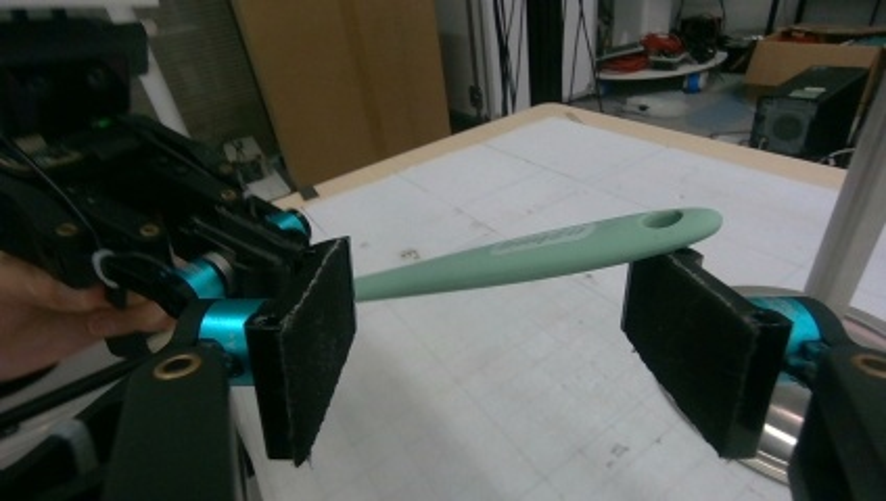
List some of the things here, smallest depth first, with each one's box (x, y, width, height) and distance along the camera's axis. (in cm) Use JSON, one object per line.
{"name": "black computer tower", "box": [750, 67, 117, 94], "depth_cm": 137.1}
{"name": "cardboard box", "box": [232, 0, 217, 190], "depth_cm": 175.3}
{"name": "cardboard box", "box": [744, 27, 140, 82], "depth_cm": 225.3}

